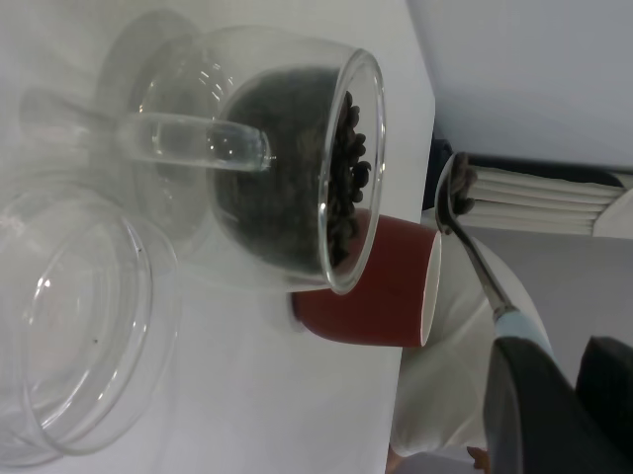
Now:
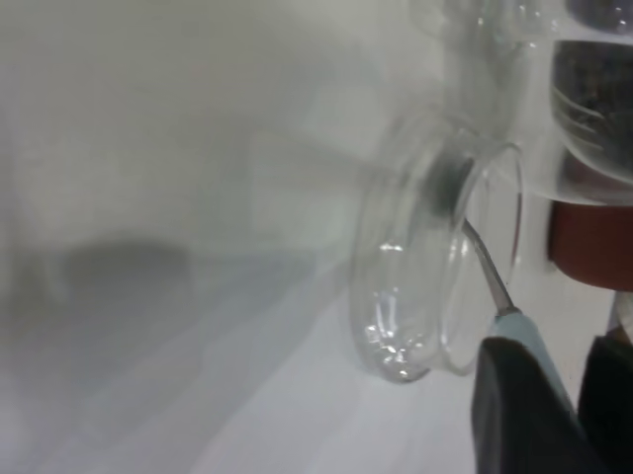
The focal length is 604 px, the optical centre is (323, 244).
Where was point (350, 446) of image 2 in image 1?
out of view
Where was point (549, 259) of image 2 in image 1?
[297, 319]
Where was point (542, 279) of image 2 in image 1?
[291, 339]
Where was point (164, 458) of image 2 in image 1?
out of view
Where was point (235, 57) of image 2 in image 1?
out of view
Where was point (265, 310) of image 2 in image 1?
out of view
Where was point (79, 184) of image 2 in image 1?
out of view
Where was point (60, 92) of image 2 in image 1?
out of view
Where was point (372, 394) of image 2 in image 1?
out of view
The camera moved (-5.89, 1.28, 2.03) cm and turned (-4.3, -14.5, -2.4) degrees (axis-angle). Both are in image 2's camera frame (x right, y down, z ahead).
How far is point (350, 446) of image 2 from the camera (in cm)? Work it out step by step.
Same point in image 1: out of view, so can't triangulate
Depth: about 19.4 cm
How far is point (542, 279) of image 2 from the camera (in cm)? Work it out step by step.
Same point in image 1: (291, 339)
Lens distortion: small
Without the rotation = (291, 339) rotated by (4.3, 14.5, 2.4) degrees = (442, 296)
Shift in x = 442 - 542 = -100 px
Pixels from centre = 442 - 323 = 119 px
Depth = (focal length * move right - pixels from centre * move ahead) / shift = (604 * (-5.89) - 119 * 2.03) / (-100) = (-3557.56 - 241.57) / (-100) = -3799.13 / (-100) = 38.0 cm
